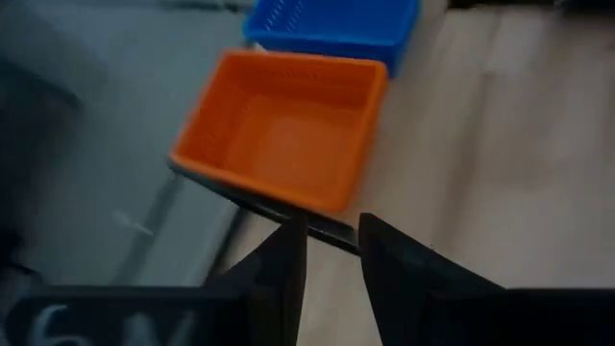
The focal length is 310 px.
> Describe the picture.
A dim, blurry view past two dark gripper fingers shows an orange container in front of a blue one, with a pale beige surface to the right and a greyish area to the left.
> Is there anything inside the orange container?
No, the orange container looks empty.
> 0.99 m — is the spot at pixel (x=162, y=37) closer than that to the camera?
Nope.
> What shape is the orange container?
It is roughly rectangular with rounded corners.
